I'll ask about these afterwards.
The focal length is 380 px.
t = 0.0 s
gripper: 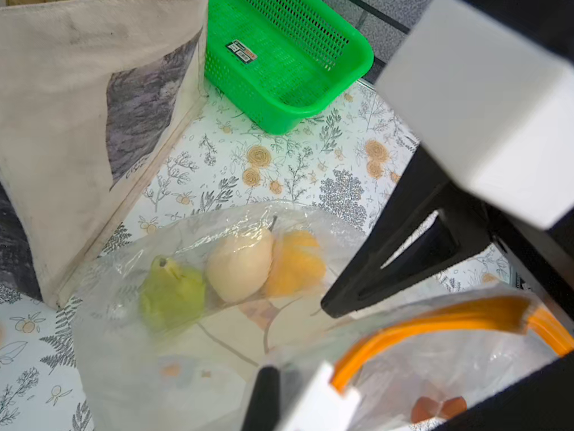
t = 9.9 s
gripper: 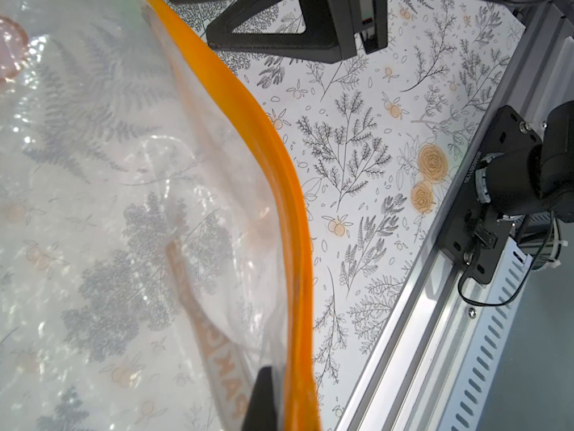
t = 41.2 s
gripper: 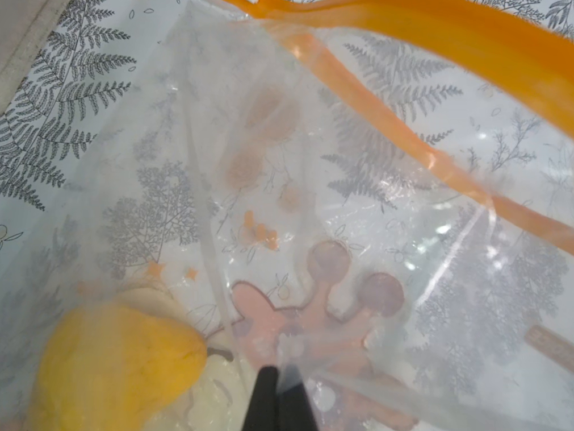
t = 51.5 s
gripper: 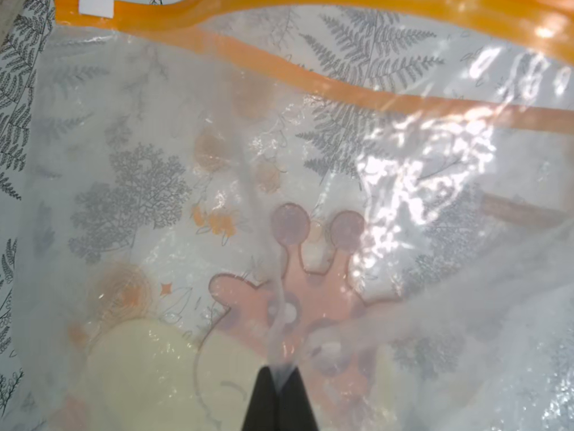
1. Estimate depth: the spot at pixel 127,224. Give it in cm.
24.6 cm.
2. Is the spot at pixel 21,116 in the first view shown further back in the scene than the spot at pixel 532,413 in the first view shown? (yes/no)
Yes.
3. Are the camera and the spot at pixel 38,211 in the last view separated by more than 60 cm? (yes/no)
No.
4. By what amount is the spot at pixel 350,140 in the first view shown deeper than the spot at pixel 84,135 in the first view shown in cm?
35.9 cm.
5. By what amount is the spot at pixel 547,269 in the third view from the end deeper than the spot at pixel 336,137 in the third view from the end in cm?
9.0 cm.
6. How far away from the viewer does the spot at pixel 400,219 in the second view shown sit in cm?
39.1 cm.
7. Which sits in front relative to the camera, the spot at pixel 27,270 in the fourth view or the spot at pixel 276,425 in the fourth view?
The spot at pixel 276,425 in the fourth view.
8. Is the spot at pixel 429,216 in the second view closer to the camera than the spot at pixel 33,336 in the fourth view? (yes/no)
No.
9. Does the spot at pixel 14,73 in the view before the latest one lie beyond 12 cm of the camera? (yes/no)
Yes.
